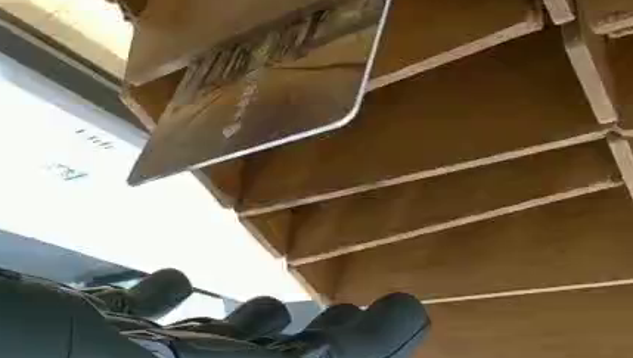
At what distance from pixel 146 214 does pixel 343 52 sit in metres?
0.42

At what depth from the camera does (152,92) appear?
0.538 ft

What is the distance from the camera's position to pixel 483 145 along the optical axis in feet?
0.48

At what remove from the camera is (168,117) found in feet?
0.44

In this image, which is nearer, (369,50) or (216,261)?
(369,50)

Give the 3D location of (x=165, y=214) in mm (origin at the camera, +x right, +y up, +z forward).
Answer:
(-122, -28, 506)

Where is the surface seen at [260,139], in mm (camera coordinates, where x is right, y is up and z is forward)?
(-10, 7, 107)

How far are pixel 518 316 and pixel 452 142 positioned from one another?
0.258ft

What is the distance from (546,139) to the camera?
139mm

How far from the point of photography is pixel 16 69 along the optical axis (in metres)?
0.26

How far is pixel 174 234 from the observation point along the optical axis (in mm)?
556

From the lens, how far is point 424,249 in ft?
0.66

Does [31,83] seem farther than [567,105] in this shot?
Yes

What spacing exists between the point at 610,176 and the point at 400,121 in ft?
0.16

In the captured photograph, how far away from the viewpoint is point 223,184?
0.18m

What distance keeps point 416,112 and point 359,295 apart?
7.1 centimetres

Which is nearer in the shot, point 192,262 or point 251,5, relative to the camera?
point 251,5

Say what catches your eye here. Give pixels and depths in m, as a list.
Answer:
- card [273, 77]: 0.120 m
- sensor [14, 130]: 0.303 m
